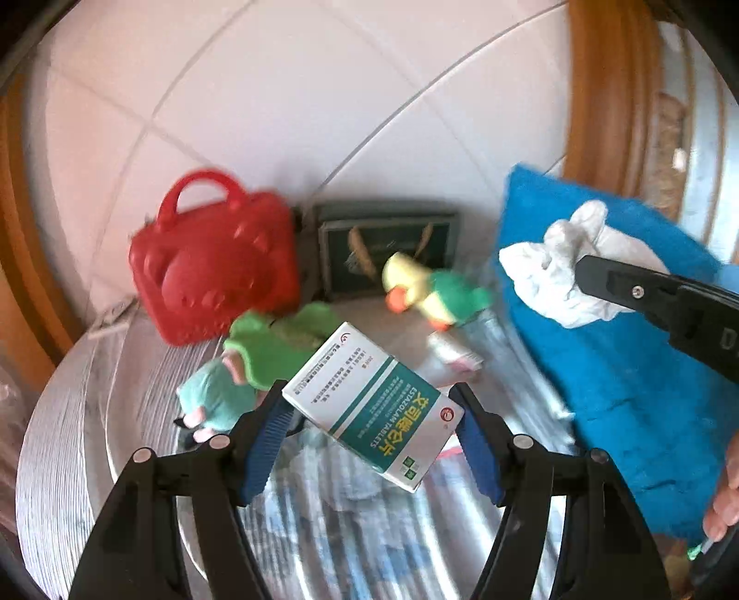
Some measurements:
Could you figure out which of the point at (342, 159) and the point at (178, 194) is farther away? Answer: The point at (342, 159) lies farther out.
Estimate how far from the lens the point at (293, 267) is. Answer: Maybe 46.5cm.
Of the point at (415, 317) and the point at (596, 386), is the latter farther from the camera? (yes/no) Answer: No.
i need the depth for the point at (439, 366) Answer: Depth: 42.9cm.
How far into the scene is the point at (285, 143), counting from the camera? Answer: Around 48.1cm.
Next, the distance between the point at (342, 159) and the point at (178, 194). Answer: ~33.3cm
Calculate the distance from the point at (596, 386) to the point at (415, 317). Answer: Estimated: 34.2cm.
